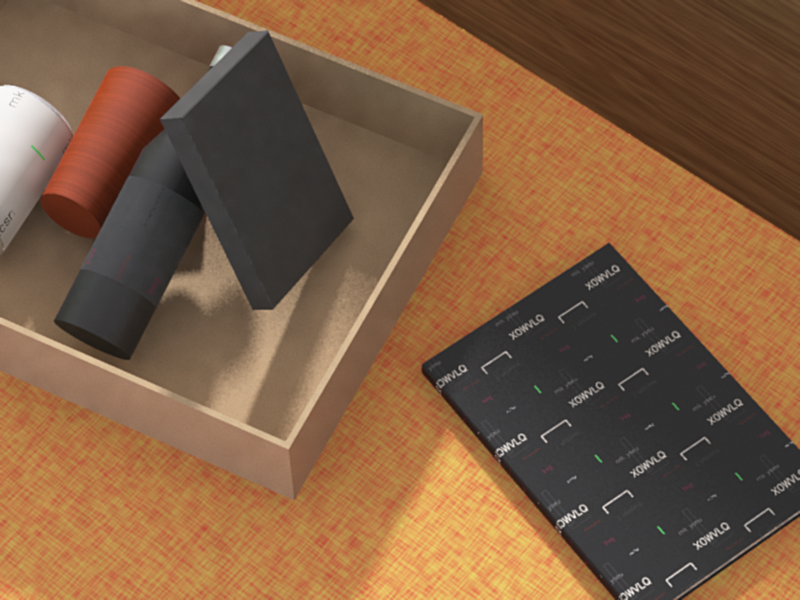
Question: Estimate the distance between the camera and the bottle located at (134, 252).
Answer: 6.4 feet

Question: Any idea how far the bottle located at (134, 252) is from the cup located at (106, 149)?
Answer: 0.3 feet

Question: How far does the camera sit from the point at (446, 595)?
Answer: 6.2 feet

